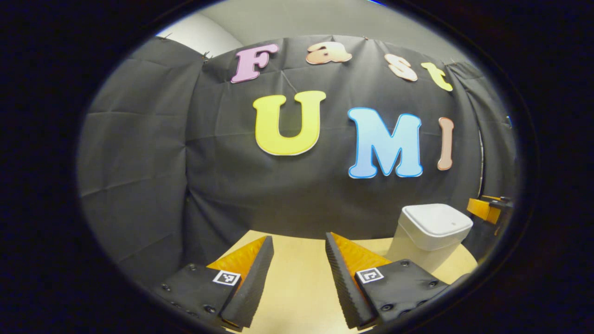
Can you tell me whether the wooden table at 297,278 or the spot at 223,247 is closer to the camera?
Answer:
wooden table at 297,278
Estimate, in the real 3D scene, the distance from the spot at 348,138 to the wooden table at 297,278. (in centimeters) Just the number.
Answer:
68.2
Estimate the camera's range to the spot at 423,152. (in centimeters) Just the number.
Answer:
52.0
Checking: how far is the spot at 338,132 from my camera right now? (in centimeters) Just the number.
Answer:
59.9
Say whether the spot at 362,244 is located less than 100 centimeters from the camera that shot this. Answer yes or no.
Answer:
yes
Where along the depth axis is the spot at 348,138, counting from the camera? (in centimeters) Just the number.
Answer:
59.5
